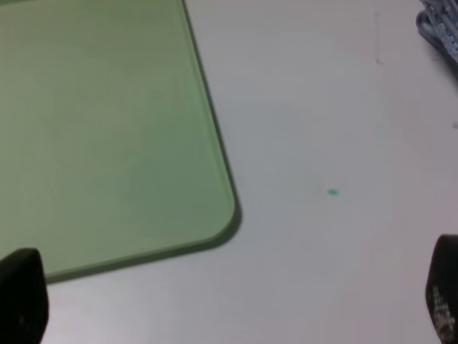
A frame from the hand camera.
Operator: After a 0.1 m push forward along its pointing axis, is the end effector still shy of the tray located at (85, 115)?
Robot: yes
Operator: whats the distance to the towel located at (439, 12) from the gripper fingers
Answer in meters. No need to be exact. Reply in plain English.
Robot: Looks like 0.41 m.
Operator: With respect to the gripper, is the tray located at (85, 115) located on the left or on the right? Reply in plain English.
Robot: Hmm, left.
